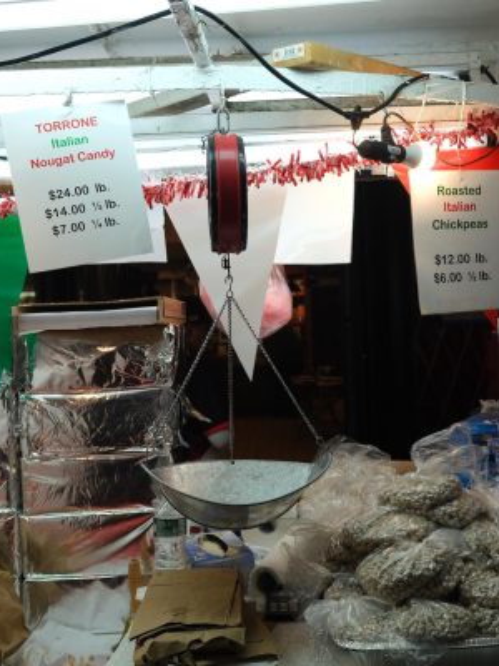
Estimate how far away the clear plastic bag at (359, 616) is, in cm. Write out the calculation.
Opposite edges: (304, 619), (390, 619)
Real span ≈ 19.3 cm
Apparent span = 390 - 304 = 86 px
Focal length ≈ 730 px
Distance from the camera = focal length × real span / apparent span = 730 × 19.3 / 86 = 163.8 cm
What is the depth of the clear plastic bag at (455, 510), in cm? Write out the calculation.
Opposite edges: (436, 524), (481, 500)
Real span ≈ 12.8 cm
Apparent span = √((481 - 436)² + (524 - 500)²) = 51 px
Distance from the camera = focal length × real span / apparent span = 730 × 12.8 / 51 = 183.2 cm
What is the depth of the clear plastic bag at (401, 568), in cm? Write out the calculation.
Opposite edges: (360, 586), (447, 555)
Real span ≈ 20.7 cm
Apparent span = √((447 - 360)² + (586 - 555)²) = 92 px
Distance from the camera = focal length × real span / apparent span = 730 × 20.7 / 92 = 164.2 cm
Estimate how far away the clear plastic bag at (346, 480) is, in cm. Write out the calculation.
Opposite edges: (374, 446), (323, 525)
Real span ≈ 31.2 cm
Apparent span = √((374 - 323)² + (525 - 446)²) = 94 px
Distance from the camera = focal length × real span / apparent span = 730 × 31.2 / 94 = 242.3 cm
